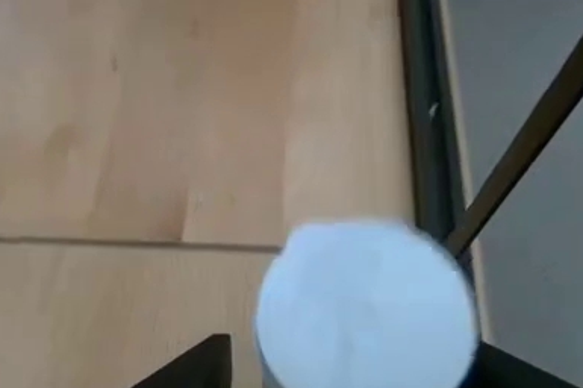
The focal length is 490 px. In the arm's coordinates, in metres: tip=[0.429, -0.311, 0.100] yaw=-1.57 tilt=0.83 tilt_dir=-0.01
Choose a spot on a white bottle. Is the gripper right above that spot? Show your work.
White bottle: pixel (365, 341)
Spot straight below the gripper: (336, 352)
Gap right in the picture ≈ 0.002 m
Gap up in the picture ≈ -0.007 m (measured parallel to the ground, though from here the point appears above the landing spot)
Picture right, in the arm's axes = (cos(yaw), sin(yaw)) = (cos(-1.57), sin(-1.57)) = (0.001, -1.000)
Picture up, in the arm's axes = (-sin(yaw), cos(yaw)) = (1.000, 0.001)
Move = gap right · picture right + gap up · picture up = 0.002 · (0.001, -1.000) + (-0.007) · (1.000, 0.001) = (-0.007, -0.002) m
Goal = tip + move = (0.429, -0.311) + (-0.007, -0.002) = (0.422, -0.313) m
Distance to move = √((-0.007)² + (-0.002)²) = 0.007 m
Lined up (within 0.02 m)? 0.007 < 0.02, so yes
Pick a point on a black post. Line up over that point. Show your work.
Black post: pixel (559, 105)
Spot straight below the gripper: (336, 352)
Gap right in the picture ≈ 0.047 m
Gap up in the picture ≈ 0.045 m
Picture right, in the arm's axes = (cos(yaw), sin(yaw)) = (cos(-1.57), sin(-1.57)) = (0.001, -1.000)
Picture up, in the arm's axes = (-sin(yaw), cos(yaw)) = (1.000, 0.001)
Move = gap right · picture right + gap up · picture up = 0.047 · (0.001, -1.000) + 0.045 · (1.000, 0.001) = (0.045, -0.047) m
Goal = tip + move = (0.429, -0.311) + (0.045, -0.047) = (0.474, -0.358) m
Distance to move = √(0.045² + (-0.047)²) = 0.065 m
Lined up already (within 0.02 m)? 0.065 ≥ 0.02, so no
